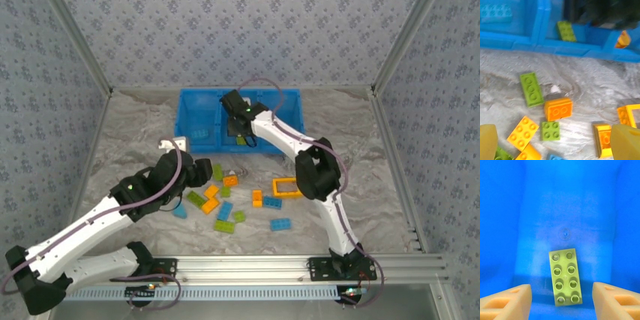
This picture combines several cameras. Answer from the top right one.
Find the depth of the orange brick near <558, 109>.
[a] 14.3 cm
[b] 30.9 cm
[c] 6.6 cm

[b]

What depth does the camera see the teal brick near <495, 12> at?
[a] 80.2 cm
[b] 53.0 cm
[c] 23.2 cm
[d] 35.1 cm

[d]

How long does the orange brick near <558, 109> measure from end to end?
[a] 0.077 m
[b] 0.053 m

[b]

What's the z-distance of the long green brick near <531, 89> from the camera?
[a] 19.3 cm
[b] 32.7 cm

[b]

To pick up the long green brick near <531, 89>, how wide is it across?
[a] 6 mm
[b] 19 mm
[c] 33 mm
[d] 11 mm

[c]

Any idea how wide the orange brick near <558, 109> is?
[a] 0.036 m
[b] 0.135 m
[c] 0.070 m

[a]

